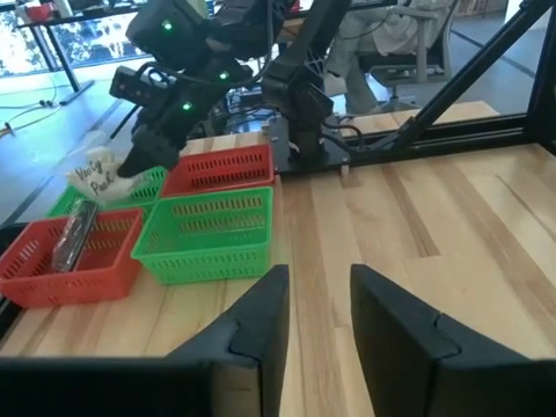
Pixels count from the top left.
Which is nearer in depth, point (359,28) or point (56,204)?

point (56,204)

Range to point (327,187)? Use centimetres. A rough figure will do. Just the number.

56

Length of the straight line joining point (31,78) and point (456,177)? Use centimetres. A rough figure will do. Just the number.

526

Work out how far point (268,333) is from the camera's viewpoint. Use centimetres. A rough figure will do. Just the number.

7

depth from camera for point (205,58)
Use centimetres. A rough figure will do. Just the number.

44

